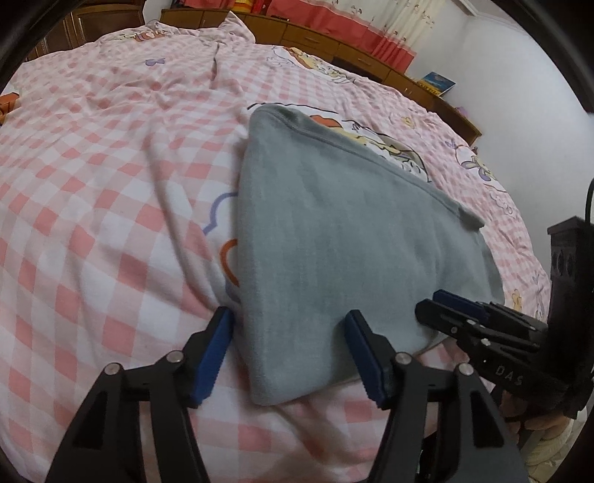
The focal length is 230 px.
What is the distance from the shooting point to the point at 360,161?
0.172 metres

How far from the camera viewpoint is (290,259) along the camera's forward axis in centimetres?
11.7

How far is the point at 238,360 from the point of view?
0.101 metres

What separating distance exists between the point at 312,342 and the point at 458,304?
139 millimetres

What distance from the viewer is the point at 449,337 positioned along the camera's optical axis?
16.3 centimetres

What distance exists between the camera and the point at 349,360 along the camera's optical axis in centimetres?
11.1

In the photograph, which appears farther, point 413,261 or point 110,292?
point 413,261

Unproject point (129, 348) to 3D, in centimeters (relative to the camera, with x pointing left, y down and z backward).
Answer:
(7.5, 4.5, -8.2)

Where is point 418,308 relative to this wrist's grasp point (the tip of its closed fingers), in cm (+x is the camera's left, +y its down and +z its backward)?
(-9.9, 0.7, -1.7)

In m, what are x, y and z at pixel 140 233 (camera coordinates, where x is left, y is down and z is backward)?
(0.080, -0.011, -0.105)

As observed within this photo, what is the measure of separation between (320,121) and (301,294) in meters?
0.311

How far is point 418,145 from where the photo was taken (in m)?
0.449

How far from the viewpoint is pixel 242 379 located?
0.316ft

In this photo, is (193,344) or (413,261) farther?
(413,261)

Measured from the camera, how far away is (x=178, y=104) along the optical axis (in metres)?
0.231

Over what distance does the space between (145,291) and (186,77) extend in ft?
1.199

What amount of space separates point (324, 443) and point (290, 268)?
10.0cm

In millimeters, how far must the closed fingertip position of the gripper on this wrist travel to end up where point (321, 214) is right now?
62

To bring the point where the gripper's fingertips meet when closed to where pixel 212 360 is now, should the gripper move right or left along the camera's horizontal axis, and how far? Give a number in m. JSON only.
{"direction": "left", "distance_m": 0.029}

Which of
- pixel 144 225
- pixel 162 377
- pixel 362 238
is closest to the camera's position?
pixel 162 377

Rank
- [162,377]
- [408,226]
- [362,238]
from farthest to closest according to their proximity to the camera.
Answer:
1. [408,226]
2. [362,238]
3. [162,377]

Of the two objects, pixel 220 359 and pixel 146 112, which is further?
pixel 146 112

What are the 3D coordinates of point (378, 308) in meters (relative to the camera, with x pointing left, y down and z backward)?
(-0.058, 0.034, -0.132)

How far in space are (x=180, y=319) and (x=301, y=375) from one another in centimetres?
6.4

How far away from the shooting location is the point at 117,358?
76 millimetres

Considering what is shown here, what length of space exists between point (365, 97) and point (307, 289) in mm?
635

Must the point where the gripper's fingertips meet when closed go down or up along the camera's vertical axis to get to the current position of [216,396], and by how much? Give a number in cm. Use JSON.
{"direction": "down", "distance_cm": 3.0}
